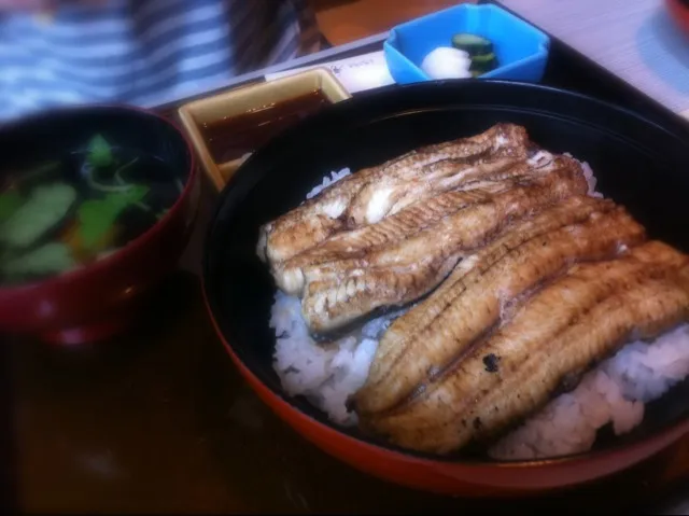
If I'm looking through this camera, how far away is the grilled eel fillet at (412, 218), in centimetres? Use a full sentence.
Along the camera's viewing axis, the grilled eel fillet at (412, 218) is 36.5 cm out.
Before I go further, how long is the white pickled vegetable at (447, 64), in centimetres? Use a full sentence.
The span of the white pickled vegetable at (447, 64) along its longest direction is 2.5 cm.
Give me a length estimate for the grilled eel fillet at (412, 218). Measure in centimetres. Use a full sentence.
Lengthwise, the grilled eel fillet at (412, 218) comes in at around 12.5 cm.
Depth reading at the white pickled vegetable at (447, 64), in centimetres? Use a full sentence.
The white pickled vegetable at (447, 64) appears at a camera distance of 46.5 cm.
